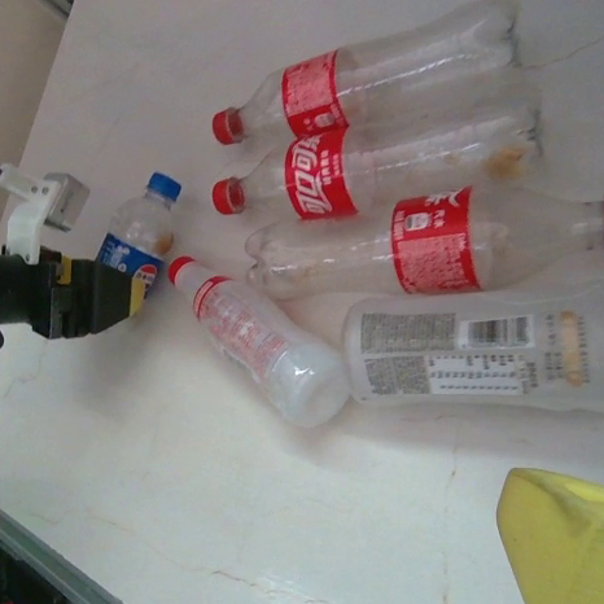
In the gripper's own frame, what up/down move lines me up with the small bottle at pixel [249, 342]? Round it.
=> Down: 11 cm.
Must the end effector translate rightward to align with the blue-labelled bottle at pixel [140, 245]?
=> No.
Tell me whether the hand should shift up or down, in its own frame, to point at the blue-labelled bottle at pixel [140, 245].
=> Down.
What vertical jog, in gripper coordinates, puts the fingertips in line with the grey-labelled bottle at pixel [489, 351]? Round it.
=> Down: 6 cm.
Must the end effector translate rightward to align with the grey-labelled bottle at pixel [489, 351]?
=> Yes.
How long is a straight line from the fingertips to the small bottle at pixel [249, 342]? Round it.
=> ~26 cm.
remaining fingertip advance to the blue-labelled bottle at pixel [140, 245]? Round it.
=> ~36 cm.
